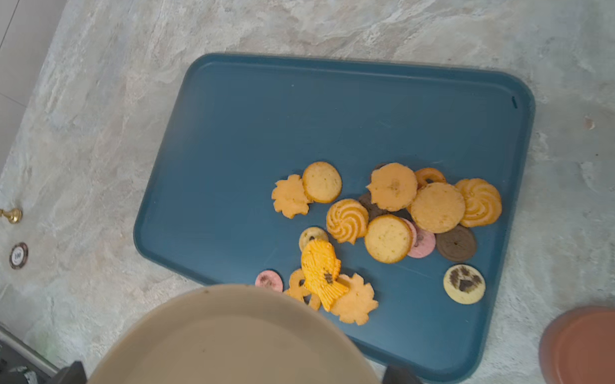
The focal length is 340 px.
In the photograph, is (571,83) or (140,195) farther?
(140,195)

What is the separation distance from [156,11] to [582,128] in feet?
1.77

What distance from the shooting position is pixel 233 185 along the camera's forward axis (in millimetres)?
397

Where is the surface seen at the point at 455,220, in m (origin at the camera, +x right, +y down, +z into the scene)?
(0.123, 0.024, 0.329)

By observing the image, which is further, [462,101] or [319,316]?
[462,101]

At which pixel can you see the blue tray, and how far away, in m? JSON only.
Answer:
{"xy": [260, 122], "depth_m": 0.410}

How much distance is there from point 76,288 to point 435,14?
0.55 meters

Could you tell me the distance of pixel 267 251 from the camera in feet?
1.22

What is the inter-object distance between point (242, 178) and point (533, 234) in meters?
0.28

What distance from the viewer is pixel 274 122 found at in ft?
1.33

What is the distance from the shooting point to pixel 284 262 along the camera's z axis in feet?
1.20

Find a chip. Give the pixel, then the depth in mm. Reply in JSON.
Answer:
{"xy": [19, 254], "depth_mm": 455}

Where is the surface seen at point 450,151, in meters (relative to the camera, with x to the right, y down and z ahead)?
(0.131, -0.036, 0.362)

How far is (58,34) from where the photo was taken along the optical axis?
0.55 m

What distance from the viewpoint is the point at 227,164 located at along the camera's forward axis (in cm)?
40.6

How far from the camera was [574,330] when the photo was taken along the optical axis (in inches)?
11.83

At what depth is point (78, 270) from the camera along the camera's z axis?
1.387 feet

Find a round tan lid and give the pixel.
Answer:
[235,381]

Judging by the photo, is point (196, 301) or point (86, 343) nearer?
point (196, 301)

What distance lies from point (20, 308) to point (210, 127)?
1.294 ft
